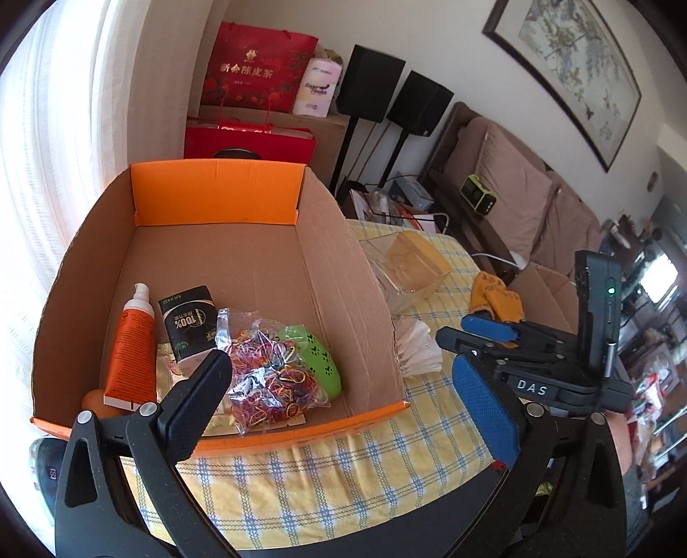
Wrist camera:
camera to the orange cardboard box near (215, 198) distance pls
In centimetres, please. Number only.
29.9
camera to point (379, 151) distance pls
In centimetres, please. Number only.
100.6
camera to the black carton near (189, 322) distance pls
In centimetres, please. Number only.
19.3
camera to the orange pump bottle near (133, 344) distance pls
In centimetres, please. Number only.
16.1
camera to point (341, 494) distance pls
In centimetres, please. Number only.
15.8
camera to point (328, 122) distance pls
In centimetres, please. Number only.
58.0
